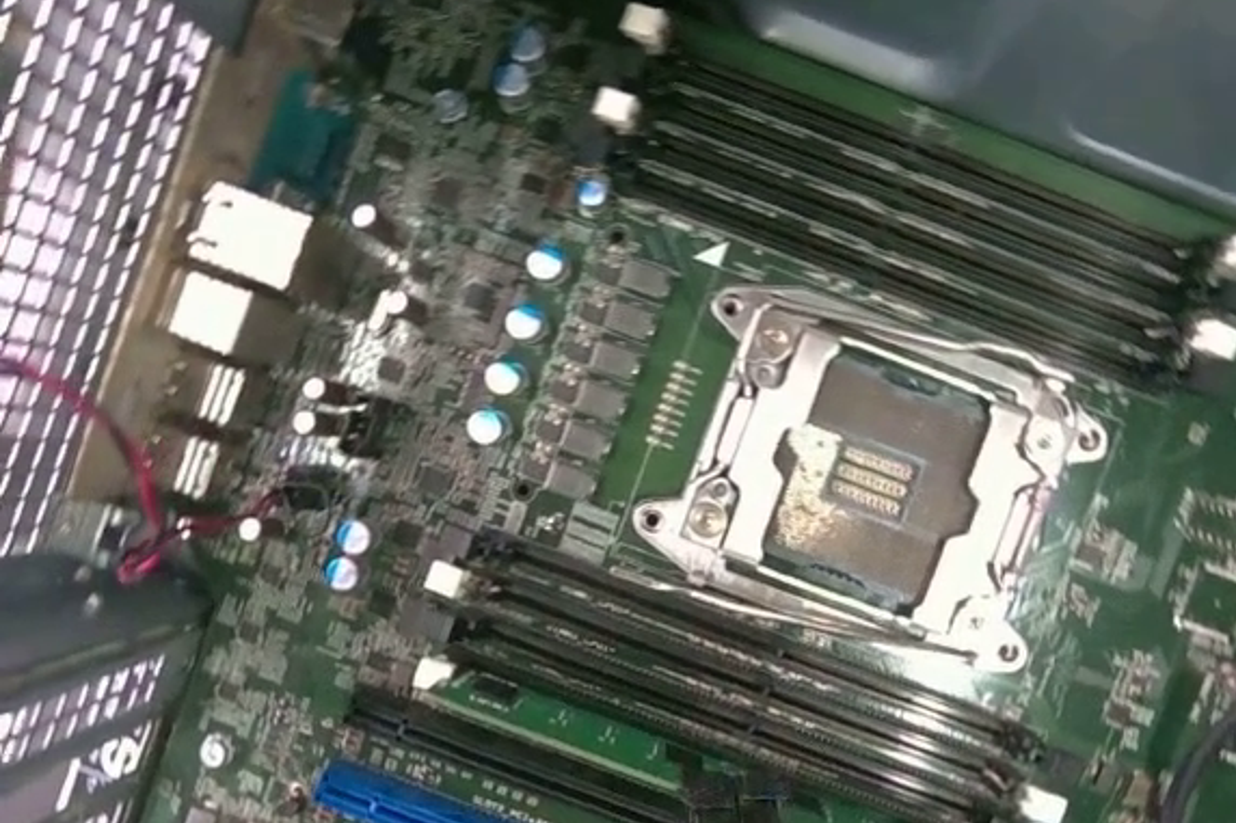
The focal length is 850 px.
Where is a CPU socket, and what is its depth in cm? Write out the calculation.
Position in the image: (880, 461)
Edges: (714, 416), (1036, 534)
Size in pixels = sqrt((1036 - 714)^2 + (534 - 416)^2) = 343 px
Actual size: about 8.3 cm
Depth = focal length * actual size / size in pixels = 850 * 8.3 / 343 = 20.6 cm
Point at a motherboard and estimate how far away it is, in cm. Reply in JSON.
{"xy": [737, 413], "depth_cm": 20.5}
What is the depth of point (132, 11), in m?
0.149
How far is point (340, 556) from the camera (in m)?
0.206
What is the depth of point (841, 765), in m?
0.211
